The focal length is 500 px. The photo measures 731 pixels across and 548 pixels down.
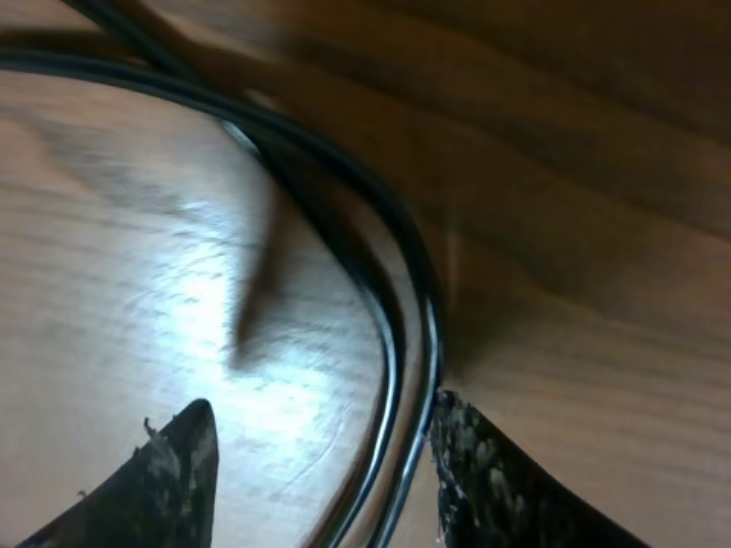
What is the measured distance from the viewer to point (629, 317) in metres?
0.101

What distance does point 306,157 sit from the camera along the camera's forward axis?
8.6cm

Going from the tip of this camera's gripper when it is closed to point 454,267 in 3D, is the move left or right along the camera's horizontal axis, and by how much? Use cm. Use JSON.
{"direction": "right", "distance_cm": 2.7}

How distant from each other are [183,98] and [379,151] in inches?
1.37

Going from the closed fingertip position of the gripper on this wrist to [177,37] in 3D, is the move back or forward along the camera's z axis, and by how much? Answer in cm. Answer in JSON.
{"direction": "back", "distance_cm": 1.7}

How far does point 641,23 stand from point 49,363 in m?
0.129

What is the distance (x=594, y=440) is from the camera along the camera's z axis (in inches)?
4.50

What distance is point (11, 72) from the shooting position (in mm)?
78

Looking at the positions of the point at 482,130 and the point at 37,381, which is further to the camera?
the point at 37,381

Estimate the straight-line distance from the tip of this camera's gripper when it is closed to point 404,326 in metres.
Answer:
0.030

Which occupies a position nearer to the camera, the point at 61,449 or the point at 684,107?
the point at 684,107

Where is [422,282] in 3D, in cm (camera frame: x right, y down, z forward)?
(1.1, 0.2, 9.7)

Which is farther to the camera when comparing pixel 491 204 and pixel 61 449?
pixel 61 449

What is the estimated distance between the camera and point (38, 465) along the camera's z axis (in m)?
0.117

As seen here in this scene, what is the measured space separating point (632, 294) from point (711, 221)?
0.058 ft

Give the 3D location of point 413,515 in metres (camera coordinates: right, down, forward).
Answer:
(0.012, 0.060, 0.124)

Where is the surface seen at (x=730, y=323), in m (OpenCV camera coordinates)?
(0.069, 0.009, 0.102)

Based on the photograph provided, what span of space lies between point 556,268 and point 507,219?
14 millimetres

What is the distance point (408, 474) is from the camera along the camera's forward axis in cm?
11.8

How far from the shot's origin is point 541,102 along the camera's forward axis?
0.084m

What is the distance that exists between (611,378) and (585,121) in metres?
0.054

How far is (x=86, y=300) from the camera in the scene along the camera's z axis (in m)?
0.097

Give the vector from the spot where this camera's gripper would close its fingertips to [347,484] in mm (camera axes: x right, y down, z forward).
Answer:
(6, 16, 25)

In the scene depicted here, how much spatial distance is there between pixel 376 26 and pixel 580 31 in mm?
31

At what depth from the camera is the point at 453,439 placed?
3.08 inches
